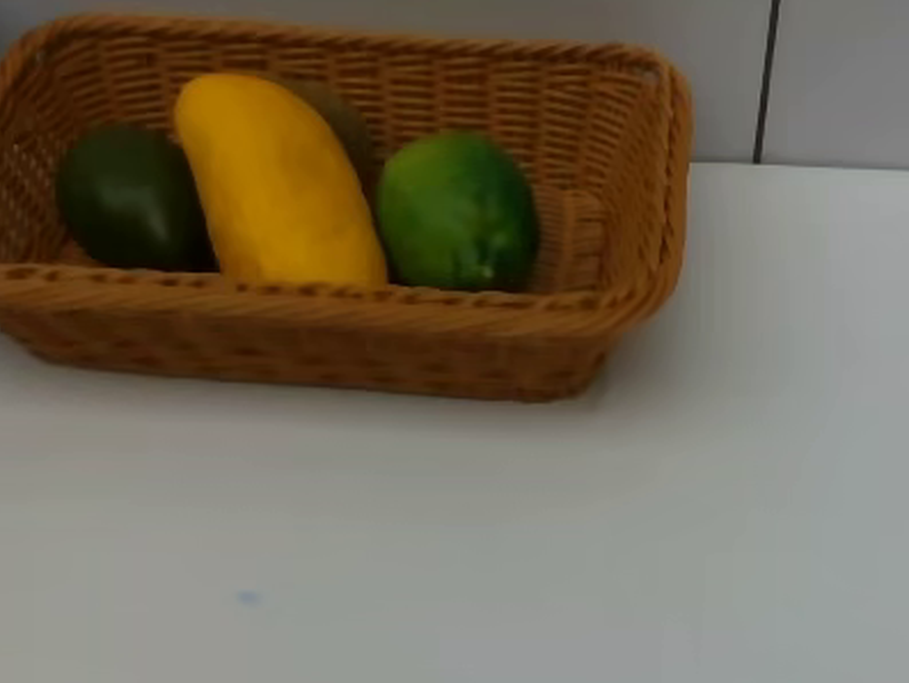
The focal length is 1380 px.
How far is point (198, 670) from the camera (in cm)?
45.2
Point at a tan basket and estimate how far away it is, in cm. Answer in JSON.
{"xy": [594, 120], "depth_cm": 61.4}
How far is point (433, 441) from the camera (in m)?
0.53
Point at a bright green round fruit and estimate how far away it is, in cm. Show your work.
Location: (456, 205)
Opposite edges: (376, 212), (534, 212)
Span in pixels = 534 - 376 = 158 px
Actual span: about 6.1 cm
Depth = focal length * actual span / span in pixels = 1380 * 6.1 / 158 = 53.3 cm
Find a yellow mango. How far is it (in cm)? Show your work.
Location: (289, 216)
Opposite edges: (203, 209), (349, 162)
Span in pixels = sqrt((349 - 203)^2 + (209 - 162)^2) = 153 px
Actual span: about 5.9 cm
Depth = focal length * actual span / span in pixels = 1380 * 5.9 / 153 = 53.2 cm
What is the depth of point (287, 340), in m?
0.51
